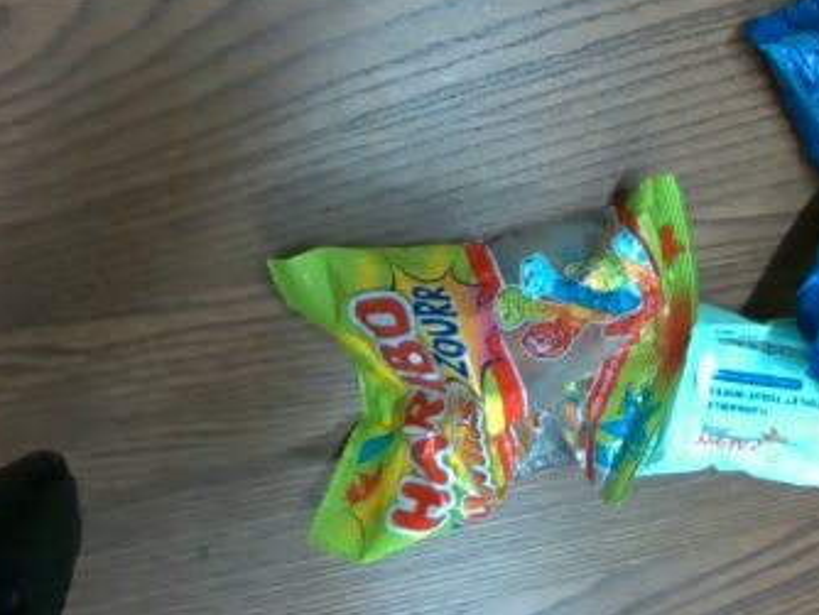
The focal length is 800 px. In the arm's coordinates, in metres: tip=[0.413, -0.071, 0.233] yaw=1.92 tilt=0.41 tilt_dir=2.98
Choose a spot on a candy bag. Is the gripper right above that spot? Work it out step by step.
Candy bag: pixel (758, 422)
Spot straight below the gripper: (368, 254)
Error right in the picture ≈ 0.164 m
Error up in the picture ≈ -0.075 m
Picture right, in the arm's axes = (cos(yaw), sin(yaw)) = (cos(1.92), sin(1.92)) = (-0.342, 0.940)
Picture up, in the arm's axes = (-sin(yaw), cos(yaw)) = (-0.940, -0.342)
Move = error right × picture right + error up × picture up = 0.164 × (-0.342, 0.940) + (-0.075) × (-0.940, -0.342) = (0.014, 0.180) m
Goal = tip + move = (0.413, -0.071) + (0.014, 0.180) = (0.427, 0.109) m
Distance to move = √(0.014² + 0.180²) = 0.181 m
Lined up (within 0.02 m)? 0.181 ≥ 0.02, so no
